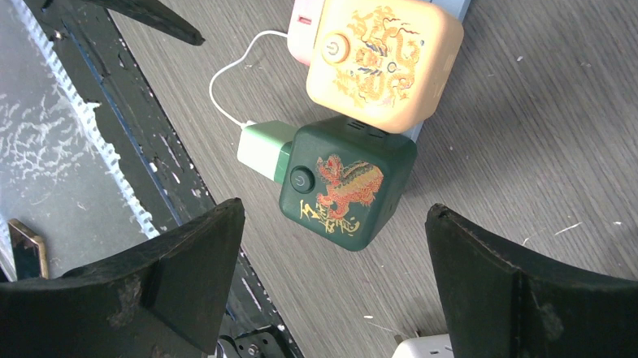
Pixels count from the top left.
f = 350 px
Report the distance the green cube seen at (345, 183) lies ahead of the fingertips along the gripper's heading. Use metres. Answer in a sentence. Only counting the approach direction, the green cube seen at (345, 183) is forward of the fingertip plane by 0.025 metres.
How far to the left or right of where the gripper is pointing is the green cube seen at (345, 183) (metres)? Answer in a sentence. For the fingers to line up with the green cube seen at (345, 183), the hand should shift 0.006 metres right.
